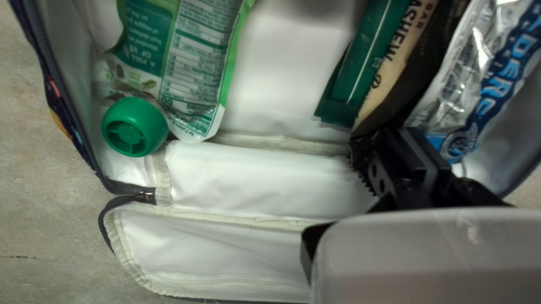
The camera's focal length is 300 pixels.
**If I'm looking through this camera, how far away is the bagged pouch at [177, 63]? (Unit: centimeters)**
Its depth is about 15.8 cm.

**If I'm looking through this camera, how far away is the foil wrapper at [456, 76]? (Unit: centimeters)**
Its depth is about 13.7 cm.

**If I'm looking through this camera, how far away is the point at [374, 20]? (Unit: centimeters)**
Its depth is about 15.7 cm.

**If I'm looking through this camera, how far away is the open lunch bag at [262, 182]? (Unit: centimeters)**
Its depth is about 18.6 cm.

